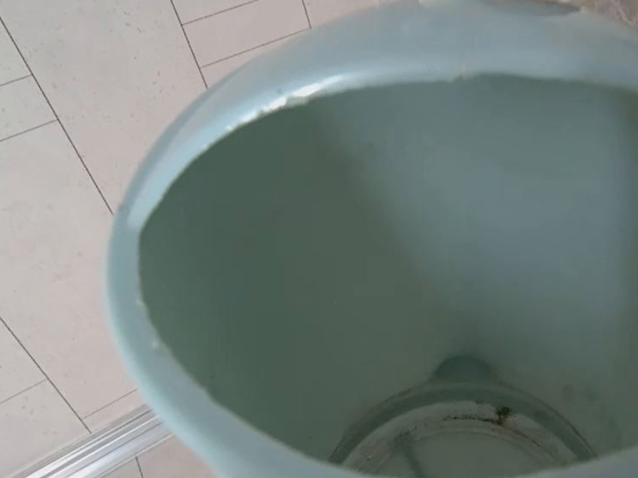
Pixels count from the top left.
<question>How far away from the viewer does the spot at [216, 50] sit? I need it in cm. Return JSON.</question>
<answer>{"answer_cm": 64.9}</answer>
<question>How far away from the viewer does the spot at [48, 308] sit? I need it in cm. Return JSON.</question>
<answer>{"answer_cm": 66.9}</answer>
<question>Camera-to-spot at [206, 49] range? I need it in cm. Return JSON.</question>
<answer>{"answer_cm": 64.5}</answer>
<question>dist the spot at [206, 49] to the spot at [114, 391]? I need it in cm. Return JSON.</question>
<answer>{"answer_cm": 37.5}</answer>
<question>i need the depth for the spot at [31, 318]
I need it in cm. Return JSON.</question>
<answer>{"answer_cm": 66.5}</answer>
